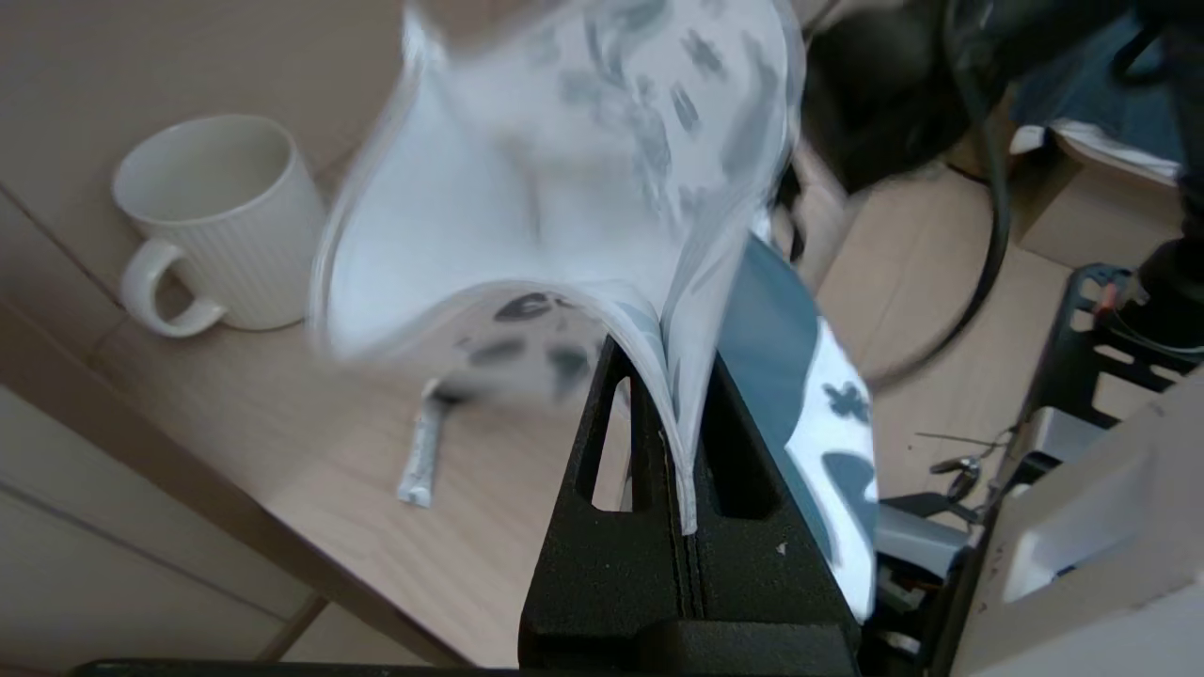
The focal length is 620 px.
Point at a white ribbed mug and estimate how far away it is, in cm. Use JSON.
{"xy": [222, 226], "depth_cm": 32.1}
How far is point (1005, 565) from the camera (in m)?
0.441
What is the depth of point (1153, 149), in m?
1.111
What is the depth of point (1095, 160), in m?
1.166
